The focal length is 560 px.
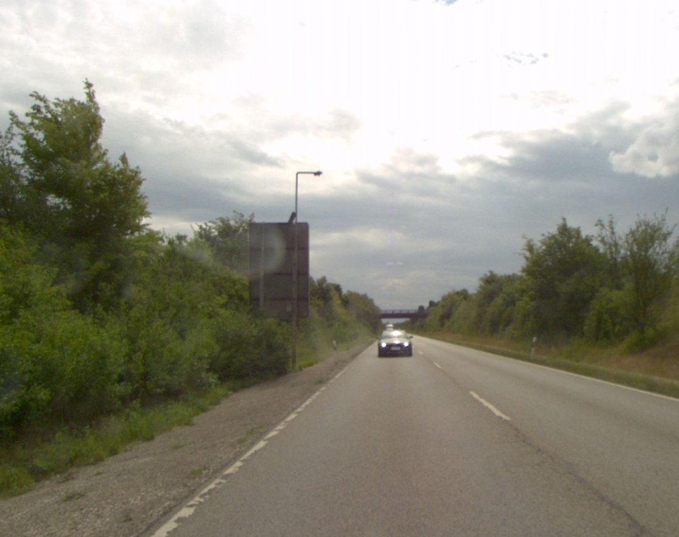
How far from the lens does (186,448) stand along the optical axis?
8.91 meters

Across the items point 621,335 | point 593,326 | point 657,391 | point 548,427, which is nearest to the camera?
point 548,427

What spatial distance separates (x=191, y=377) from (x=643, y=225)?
1828cm

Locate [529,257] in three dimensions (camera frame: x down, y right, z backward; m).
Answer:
(-0.79, 14.77, -42.29)

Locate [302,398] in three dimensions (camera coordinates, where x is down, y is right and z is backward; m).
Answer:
(3.21, -0.84, -13.59)

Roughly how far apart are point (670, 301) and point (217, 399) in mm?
21950

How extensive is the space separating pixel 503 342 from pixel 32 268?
35911 mm

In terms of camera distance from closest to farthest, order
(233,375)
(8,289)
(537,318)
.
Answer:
(8,289) < (233,375) < (537,318)

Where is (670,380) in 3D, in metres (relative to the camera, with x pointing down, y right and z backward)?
(3.47, 10.37, -16.34)

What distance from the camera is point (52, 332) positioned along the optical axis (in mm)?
10779

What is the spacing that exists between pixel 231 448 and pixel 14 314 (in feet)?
17.8

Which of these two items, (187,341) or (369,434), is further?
(187,341)

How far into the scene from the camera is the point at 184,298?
62.2ft

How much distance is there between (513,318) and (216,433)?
41.0 meters

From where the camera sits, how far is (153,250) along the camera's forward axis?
19.8 meters

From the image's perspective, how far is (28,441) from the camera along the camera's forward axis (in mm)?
8806

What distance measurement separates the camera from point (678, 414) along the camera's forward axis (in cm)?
908

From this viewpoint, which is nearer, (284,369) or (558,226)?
(284,369)

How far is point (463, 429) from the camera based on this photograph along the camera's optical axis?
8666 mm

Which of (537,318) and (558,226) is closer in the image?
(558,226)

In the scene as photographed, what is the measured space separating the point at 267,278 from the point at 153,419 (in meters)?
12.0

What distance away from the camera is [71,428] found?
32.8 ft

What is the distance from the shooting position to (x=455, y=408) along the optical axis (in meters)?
10.8
